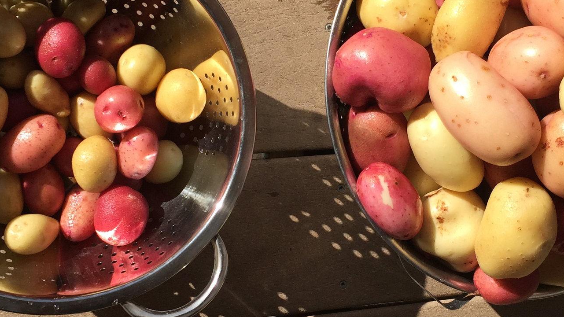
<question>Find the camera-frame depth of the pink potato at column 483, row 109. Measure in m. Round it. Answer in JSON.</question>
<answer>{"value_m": 0.55}</answer>
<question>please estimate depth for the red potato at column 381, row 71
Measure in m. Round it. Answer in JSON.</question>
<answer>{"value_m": 0.58}</answer>
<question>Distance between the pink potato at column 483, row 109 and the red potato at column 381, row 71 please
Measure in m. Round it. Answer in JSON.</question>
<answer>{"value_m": 0.07}</answer>
